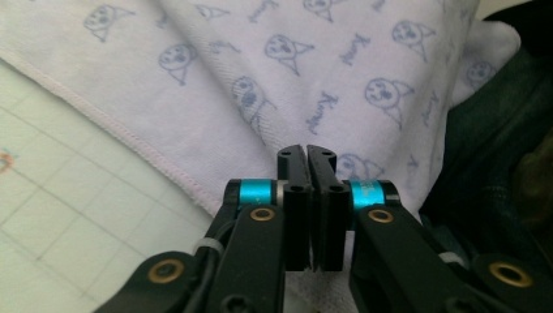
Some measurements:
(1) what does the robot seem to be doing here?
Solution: It seems to be handling a printed cloth, maybe to fold or move it.
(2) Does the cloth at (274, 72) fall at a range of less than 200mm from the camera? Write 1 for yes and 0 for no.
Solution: 1
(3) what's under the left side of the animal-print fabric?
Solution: a pale surface with grid lines
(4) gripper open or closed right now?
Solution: The gripper is closed, or very nearly so.
